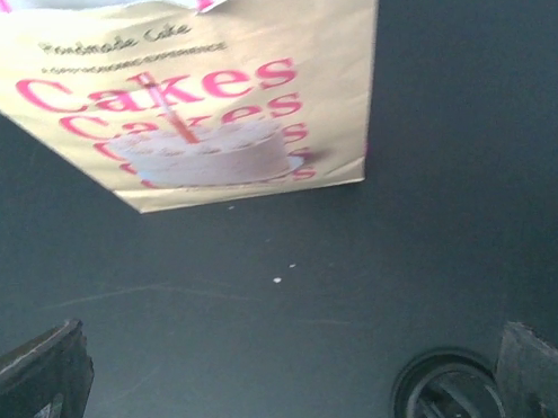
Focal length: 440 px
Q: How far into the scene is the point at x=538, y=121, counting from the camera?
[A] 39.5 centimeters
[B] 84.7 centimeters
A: [A]
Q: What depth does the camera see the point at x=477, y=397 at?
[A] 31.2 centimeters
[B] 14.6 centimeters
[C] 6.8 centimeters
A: [A]
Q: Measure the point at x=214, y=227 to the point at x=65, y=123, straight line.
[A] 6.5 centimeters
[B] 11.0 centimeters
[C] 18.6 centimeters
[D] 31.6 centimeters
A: [C]
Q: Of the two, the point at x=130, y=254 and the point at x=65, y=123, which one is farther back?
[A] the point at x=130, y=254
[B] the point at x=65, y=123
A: [A]
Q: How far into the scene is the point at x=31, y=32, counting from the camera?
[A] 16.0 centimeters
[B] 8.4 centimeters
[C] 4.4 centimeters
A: [A]
